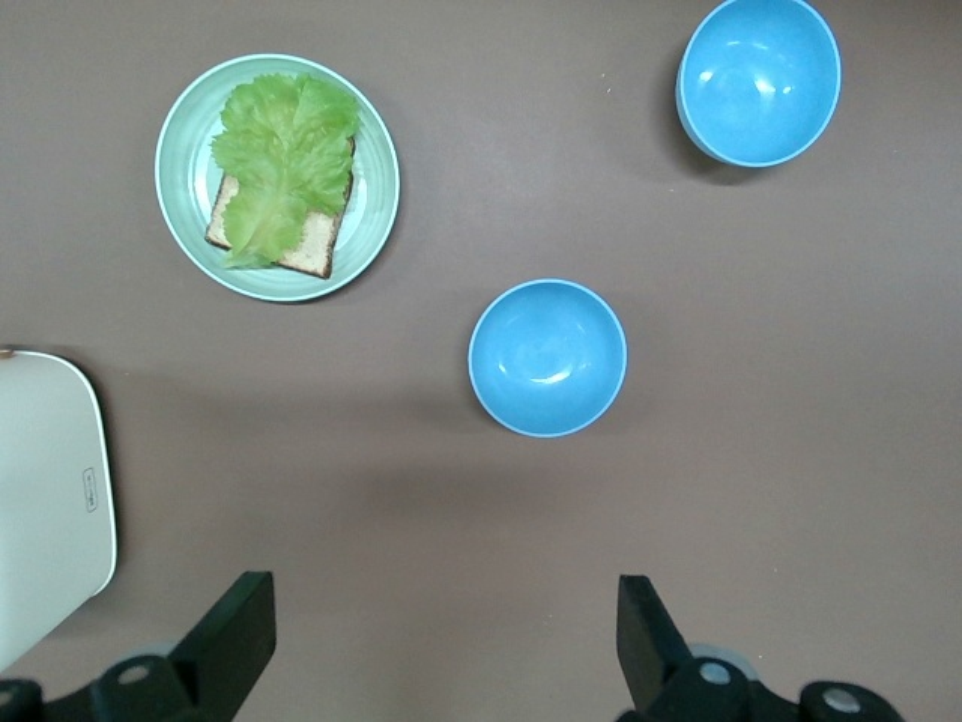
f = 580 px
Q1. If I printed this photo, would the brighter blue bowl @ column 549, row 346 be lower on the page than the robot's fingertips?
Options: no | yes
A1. no

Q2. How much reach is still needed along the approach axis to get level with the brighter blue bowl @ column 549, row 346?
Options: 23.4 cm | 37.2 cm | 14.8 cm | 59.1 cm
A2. 37.2 cm

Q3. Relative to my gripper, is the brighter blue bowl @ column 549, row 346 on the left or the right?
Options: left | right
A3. right

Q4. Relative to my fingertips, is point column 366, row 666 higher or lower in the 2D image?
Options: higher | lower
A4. lower

